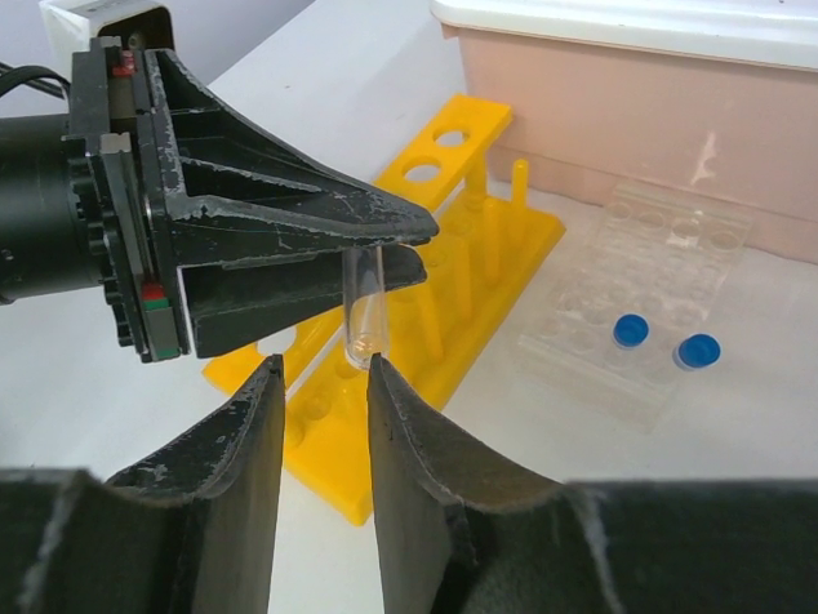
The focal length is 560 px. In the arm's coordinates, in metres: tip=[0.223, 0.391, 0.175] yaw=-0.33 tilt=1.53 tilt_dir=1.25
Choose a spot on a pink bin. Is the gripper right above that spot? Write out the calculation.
Pink bin: pixel (698, 94)
Where the gripper would land: (413, 532)
Gap right in the image ≈ 0.167 m
Gap up in the image ≈ 0.162 m
Image right, in the arm's axes = (cos(yaw), sin(yaw)) = (cos(-0.33), sin(-0.33)) = (0.946, -0.324)
Image up, in the arm's axes = (-sin(yaw), cos(yaw)) = (0.324, 0.946)
Move = gap right × image right + gap up × image up = 0.167 × (0.946, -0.324) + 0.162 × (0.324, 0.946) = (0.210, 0.099) m
New position = tip + move = (0.223, 0.391) + (0.210, 0.099) = (0.433, 0.490) m
Distance to move = √(0.210² + 0.099²) = 0.232 m
Lined up (within 0.02 m)? 0.232 ≥ 0.02, so no
